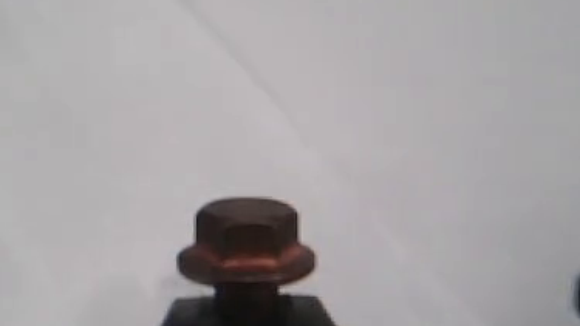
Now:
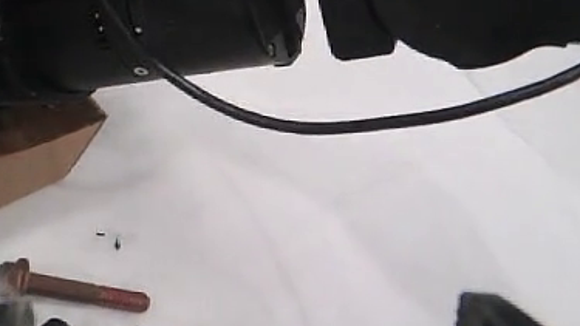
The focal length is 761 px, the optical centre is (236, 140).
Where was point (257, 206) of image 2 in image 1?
[19, 257]
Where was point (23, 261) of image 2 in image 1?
out of view
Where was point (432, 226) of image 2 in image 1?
hidden
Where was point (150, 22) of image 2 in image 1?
moved
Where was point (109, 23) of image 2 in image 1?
moved
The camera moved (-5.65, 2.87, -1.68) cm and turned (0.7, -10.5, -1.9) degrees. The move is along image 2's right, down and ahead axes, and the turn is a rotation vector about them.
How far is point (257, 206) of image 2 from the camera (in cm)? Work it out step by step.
Same point in image 1: (19, 257)
Lens distortion: small
Without the rotation = (19, 257) rotated by (-0.7, 10.5, 1.9) degrees = (160, 258)
Disparity in x = 160 − 257 = -97 px
Pixels from centre = 160 − 236 = -76 px
Depth = (focal length × move right − pixels from centre × move ahead) / disparity = (761 × (-5.65) − (-76) × (-1.68)) / (-97) = (-4299.65 − 127.68) / (-97) = -4427.33 / (-97) = 45.6 cm
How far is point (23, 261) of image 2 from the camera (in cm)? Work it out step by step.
Same point in image 1: out of view, so can't triangulate
Depth by eye ≈ 33.2 cm
